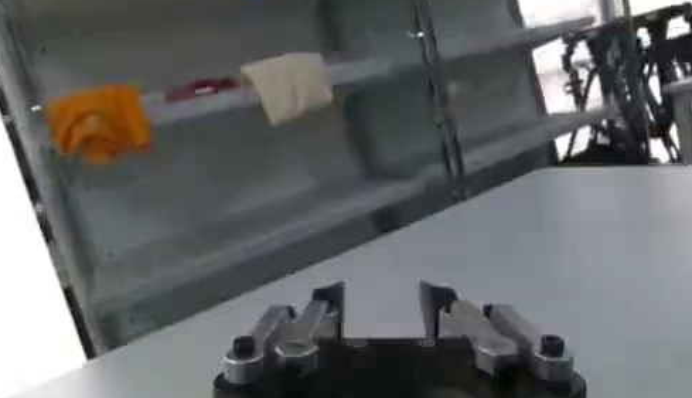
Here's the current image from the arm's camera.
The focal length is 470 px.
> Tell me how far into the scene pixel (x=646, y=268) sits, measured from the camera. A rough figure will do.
Roughly 39 cm from the viewpoint.
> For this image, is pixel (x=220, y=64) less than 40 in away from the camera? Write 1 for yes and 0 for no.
0
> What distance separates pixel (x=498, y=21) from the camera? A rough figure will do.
201 cm or so.
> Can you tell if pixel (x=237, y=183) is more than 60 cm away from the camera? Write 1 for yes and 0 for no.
1
